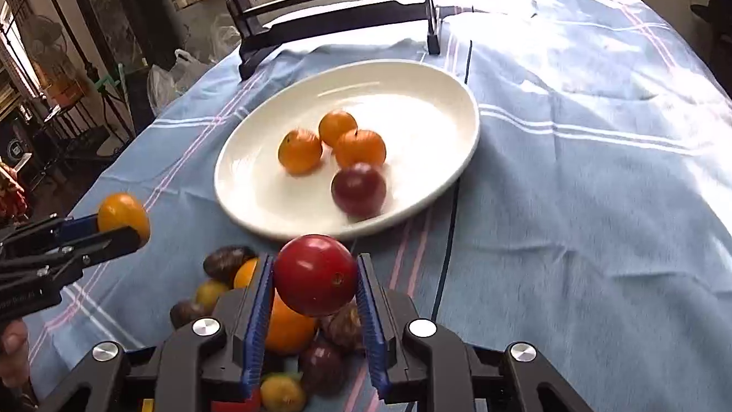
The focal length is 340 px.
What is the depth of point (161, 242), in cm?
32.1
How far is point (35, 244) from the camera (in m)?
0.181
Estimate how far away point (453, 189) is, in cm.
25.6
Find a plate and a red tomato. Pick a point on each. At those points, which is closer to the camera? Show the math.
Plate: at (429, 89), depth ≈ 33.3 cm
Red tomato: at (316, 274), depth ≈ 11.7 cm
Compare the depths: 11.7 < 33.3
Answer: red tomato
